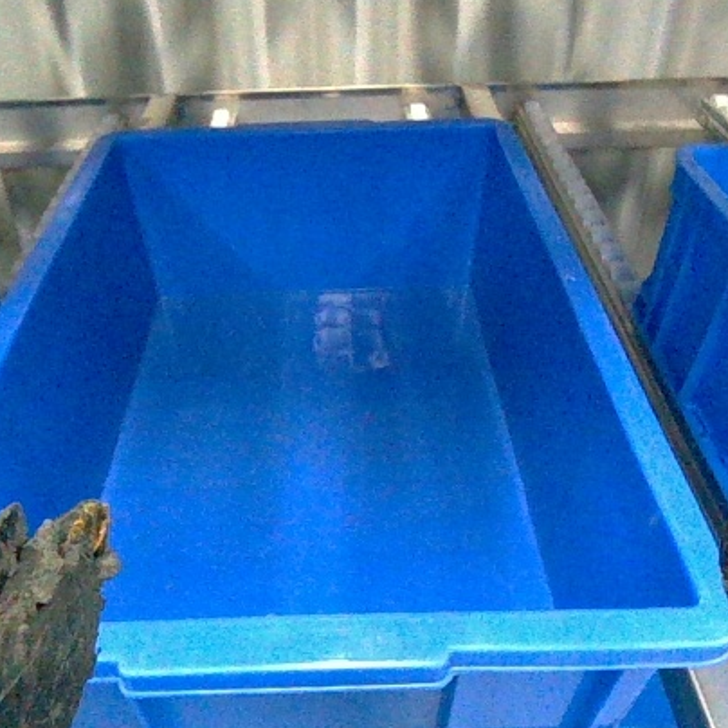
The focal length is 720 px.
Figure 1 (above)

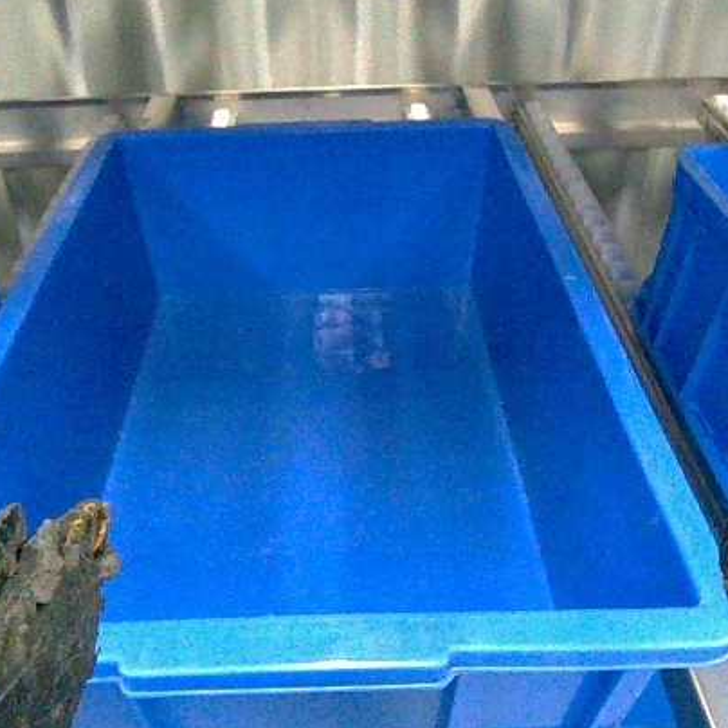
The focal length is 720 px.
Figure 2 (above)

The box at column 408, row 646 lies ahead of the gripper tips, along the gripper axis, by 10 cm.
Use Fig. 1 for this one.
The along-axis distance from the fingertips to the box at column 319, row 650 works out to 10 cm.
